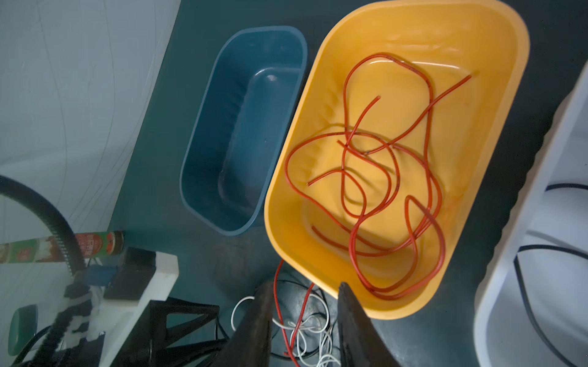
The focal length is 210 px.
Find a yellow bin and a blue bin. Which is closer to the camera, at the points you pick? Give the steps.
Yellow bin: at (496, 133), depth: about 13.6 cm
Blue bin: at (204, 152), depth: about 32.0 cm
Compare the depths: 13.6 < 32.0
Answer: yellow bin
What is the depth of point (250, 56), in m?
0.314
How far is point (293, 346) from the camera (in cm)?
24.9
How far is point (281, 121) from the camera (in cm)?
30.6
